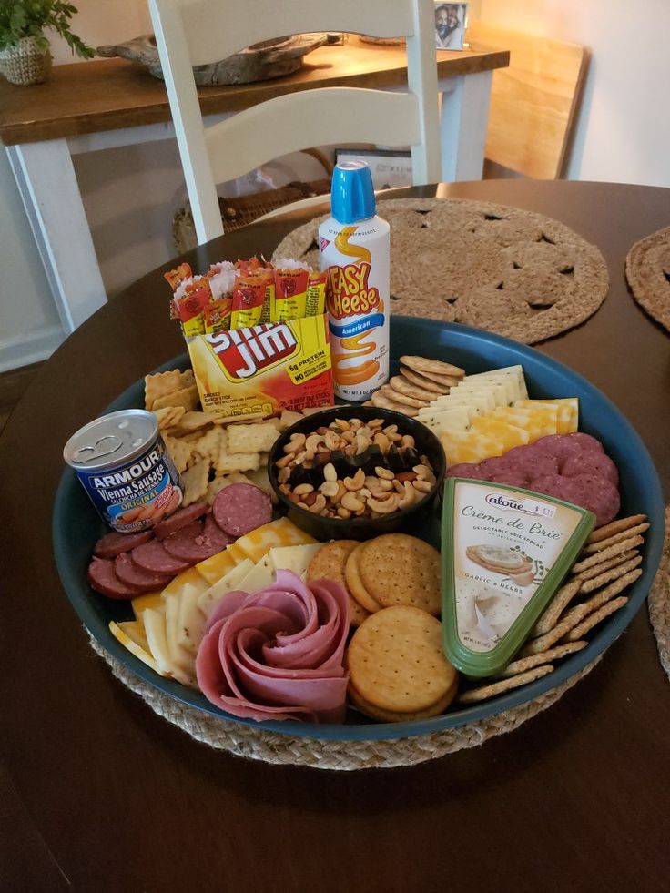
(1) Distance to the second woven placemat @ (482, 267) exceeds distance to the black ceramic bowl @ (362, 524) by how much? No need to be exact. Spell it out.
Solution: Three hundred ten millimetres.
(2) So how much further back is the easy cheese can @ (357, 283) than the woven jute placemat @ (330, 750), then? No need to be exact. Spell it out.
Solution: Two hundred seven millimetres.
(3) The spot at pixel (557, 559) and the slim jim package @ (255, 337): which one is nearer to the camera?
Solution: The spot at pixel (557, 559).
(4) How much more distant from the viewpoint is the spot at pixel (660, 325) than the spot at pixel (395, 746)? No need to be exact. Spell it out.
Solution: Three hundred thirty-two millimetres.
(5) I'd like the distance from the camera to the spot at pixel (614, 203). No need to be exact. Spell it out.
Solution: One thousand one hundred thirty-two millimetres.
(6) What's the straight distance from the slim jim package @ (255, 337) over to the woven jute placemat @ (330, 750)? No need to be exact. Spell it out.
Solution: Three hundred fifty-seven millimetres.
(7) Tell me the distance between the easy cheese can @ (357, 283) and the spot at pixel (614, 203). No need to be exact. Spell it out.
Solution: Five hundred twelve millimetres.
